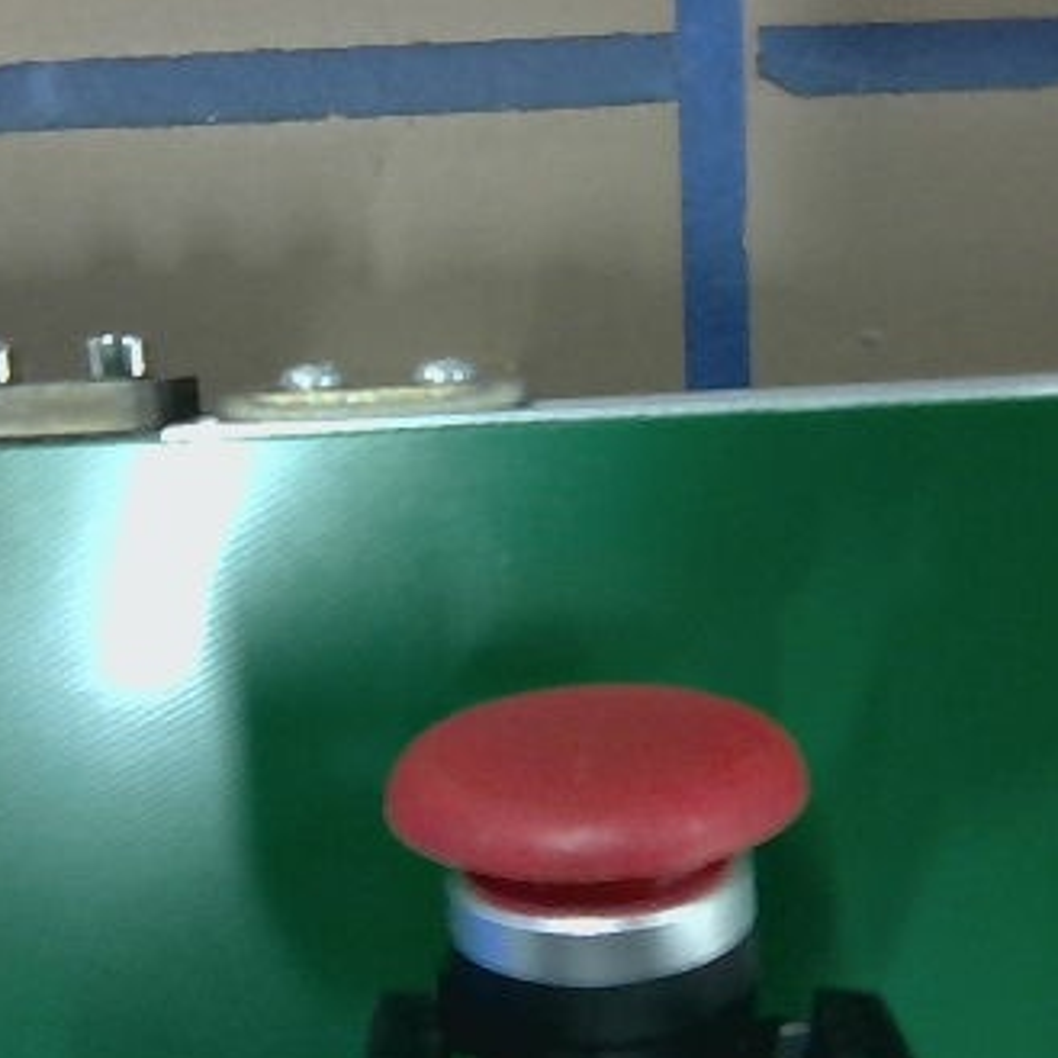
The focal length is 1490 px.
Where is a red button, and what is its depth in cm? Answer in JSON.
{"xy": [567, 786], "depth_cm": 13.7}
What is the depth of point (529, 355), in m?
0.228
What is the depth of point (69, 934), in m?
0.170
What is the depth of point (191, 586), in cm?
16.3
